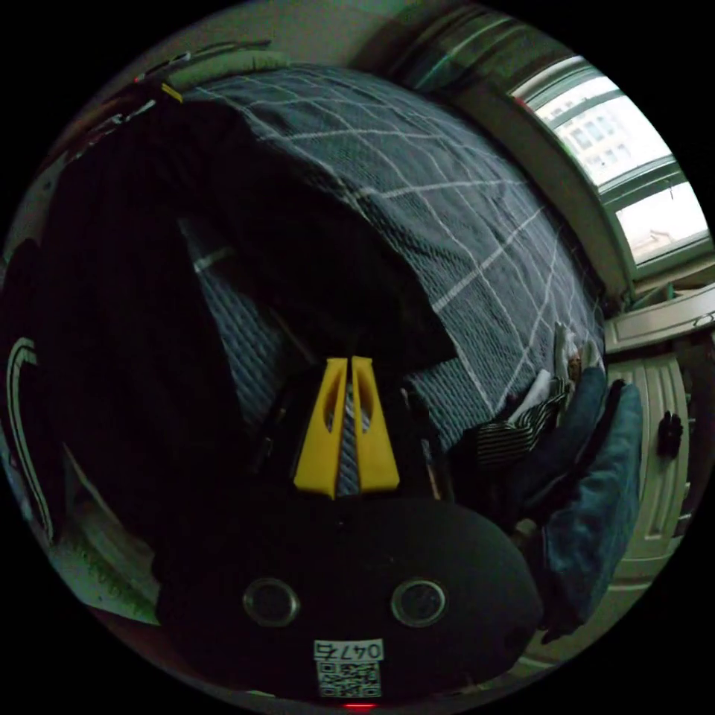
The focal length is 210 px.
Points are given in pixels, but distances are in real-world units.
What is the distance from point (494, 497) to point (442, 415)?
0.401ft

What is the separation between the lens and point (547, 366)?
0.393 metres

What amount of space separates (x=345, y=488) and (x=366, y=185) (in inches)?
16.78

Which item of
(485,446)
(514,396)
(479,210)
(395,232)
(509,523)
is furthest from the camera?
(479,210)

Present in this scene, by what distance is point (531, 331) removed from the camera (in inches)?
15.09

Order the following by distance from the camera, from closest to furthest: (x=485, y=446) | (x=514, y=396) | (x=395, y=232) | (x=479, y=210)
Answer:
(x=485, y=446)
(x=395, y=232)
(x=514, y=396)
(x=479, y=210)

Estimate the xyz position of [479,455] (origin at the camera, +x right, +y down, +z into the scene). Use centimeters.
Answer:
(14.9, 11.6, 22.2)

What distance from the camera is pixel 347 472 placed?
0.202 metres

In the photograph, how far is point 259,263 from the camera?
0.633ft

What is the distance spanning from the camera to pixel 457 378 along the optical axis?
278 millimetres

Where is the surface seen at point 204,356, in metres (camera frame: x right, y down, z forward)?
(-0.152, -0.006, 0.172)

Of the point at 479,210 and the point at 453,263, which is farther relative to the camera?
the point at 479,210

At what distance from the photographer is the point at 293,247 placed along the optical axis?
20.2 centimetres

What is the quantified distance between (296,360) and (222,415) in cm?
9.2

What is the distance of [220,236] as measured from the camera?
0.181 metres

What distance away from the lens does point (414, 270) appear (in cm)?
27.0

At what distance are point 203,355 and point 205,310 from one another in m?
0.045

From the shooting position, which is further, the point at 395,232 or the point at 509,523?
the point at 395,232

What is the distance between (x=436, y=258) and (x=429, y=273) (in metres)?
0.039

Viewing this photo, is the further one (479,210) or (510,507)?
(479,210)

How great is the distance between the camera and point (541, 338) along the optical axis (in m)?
0.399

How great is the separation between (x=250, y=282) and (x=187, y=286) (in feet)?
0.236

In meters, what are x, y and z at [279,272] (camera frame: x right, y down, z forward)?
(-0.084, -0.095, 0.200)
